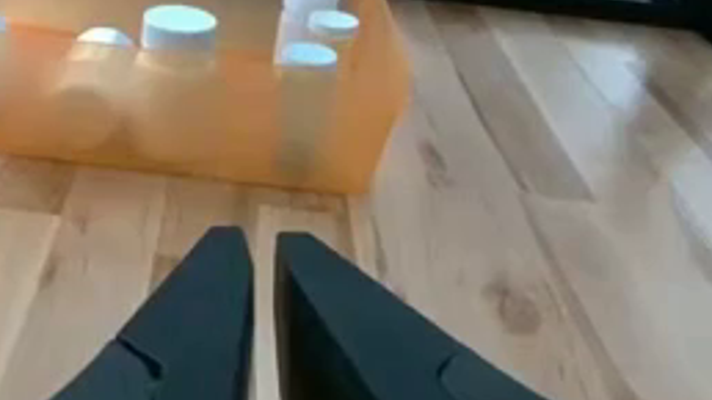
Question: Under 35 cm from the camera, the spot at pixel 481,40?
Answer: No.

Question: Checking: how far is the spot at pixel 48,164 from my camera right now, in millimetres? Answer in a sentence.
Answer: The z-distance from the camera to the spot at pixel 48,164 is 421 mm.

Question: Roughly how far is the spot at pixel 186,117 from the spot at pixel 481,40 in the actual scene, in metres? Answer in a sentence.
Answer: The Euclidean distance from the spot at pixel 186,117 to the spot at pixel 481,40 measures 0.329 m.

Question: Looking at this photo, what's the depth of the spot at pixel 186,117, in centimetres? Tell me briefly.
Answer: The depth of the spot at pixel 186,117 is 41.4 cm.

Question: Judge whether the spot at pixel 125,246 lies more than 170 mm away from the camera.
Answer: Yes.

